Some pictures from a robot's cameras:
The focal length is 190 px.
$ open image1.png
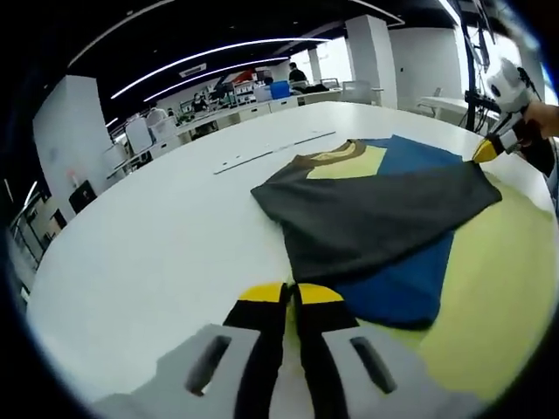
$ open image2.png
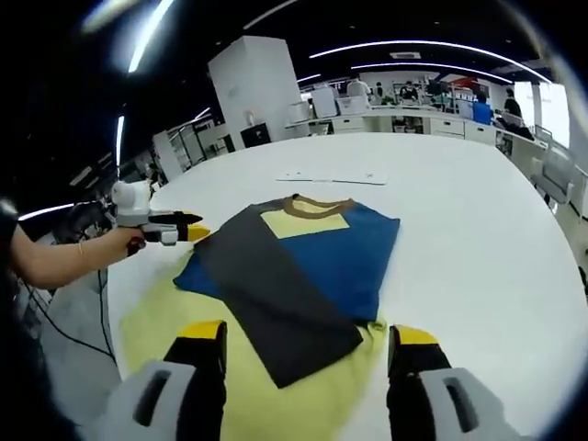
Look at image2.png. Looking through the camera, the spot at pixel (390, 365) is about 7.5 cm away.
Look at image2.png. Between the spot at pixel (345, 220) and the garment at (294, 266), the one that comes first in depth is the garment at (294, 266).
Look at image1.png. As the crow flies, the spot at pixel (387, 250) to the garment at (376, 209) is 5.0 cm.
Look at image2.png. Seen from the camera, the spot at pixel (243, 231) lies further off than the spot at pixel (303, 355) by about 18.4 cm.
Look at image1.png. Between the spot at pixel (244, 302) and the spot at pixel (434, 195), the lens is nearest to the spot at pixel (244, 302).
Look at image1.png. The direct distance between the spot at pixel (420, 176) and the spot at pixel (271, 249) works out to 20.3 cm.
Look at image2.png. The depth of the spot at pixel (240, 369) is 14.4 cm.
